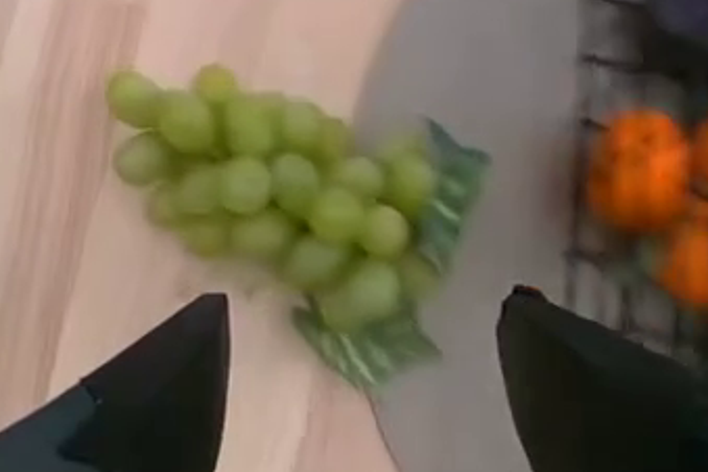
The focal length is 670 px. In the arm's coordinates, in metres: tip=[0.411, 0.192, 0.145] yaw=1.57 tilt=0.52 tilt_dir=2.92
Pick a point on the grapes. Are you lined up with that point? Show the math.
Grapes: pixel (260, 193)
Going straight down, the gripper lands at: (286, 318)
Error right in the picture: about -0.014 m
Error up in the picture: about 0.040 m
Picture right, in the arm's axes = (cos(yaw), sin(yaw)) = (cos(1.57), sin(1.57)) = (0.001, 1.000)
Picture up, in the arm's axes = (-sin(yaw), cos(yaw)) = (-1.000, 0.001)
Move = error right * picture right + error up * picture up = -0.014 * (0.001, 1.000) + 0.040 * (-1.000, 0.001) = (-0.040, -0.014) m
Target = tip + move = (0.411, 0.192) + (-0.040, -0.014) = (0.371, 0.178) m
Length of the move = sqrt((-0.040)^2 + (-0.014)^2) = 0.042 m
Lined up (within 0.02 m)? 0.042 >= 0.02, so no
